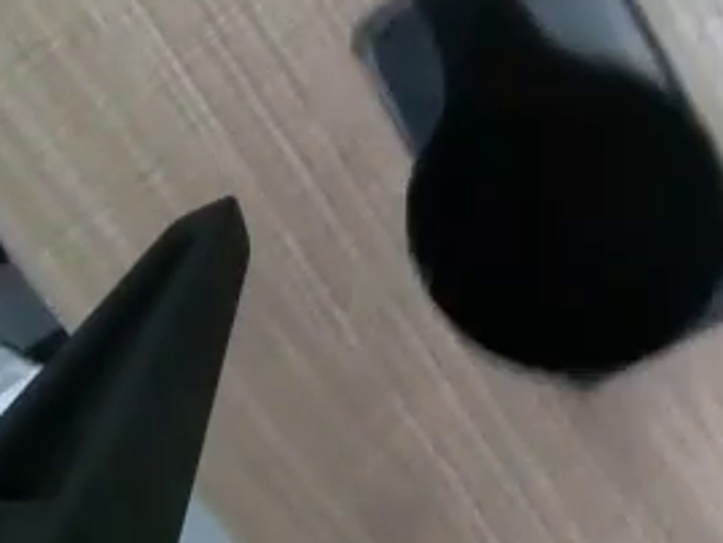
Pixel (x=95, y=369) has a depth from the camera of 10 cm.
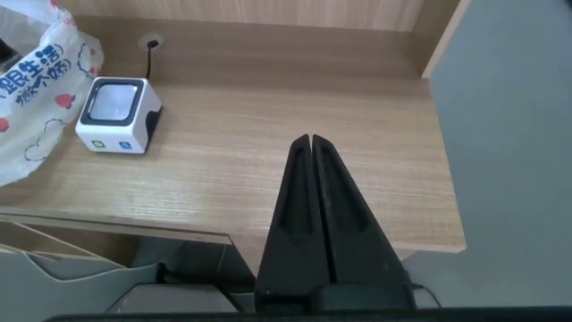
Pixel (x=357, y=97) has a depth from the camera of 53 cm.
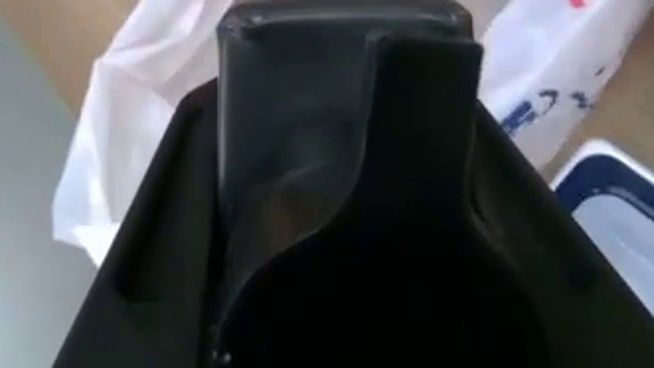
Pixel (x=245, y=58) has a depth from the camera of 9 cm.
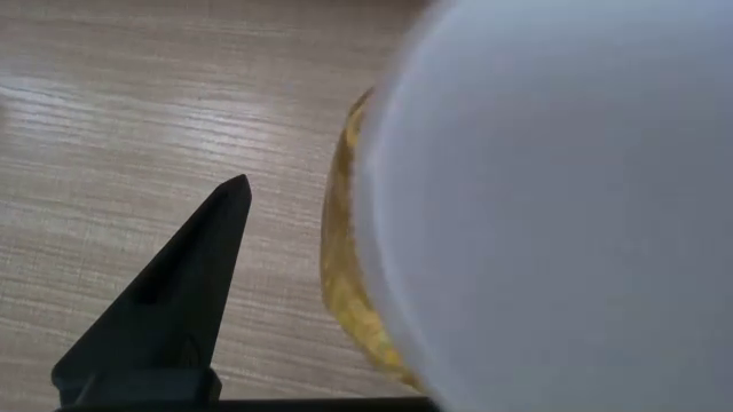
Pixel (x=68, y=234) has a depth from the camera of 19 cm.
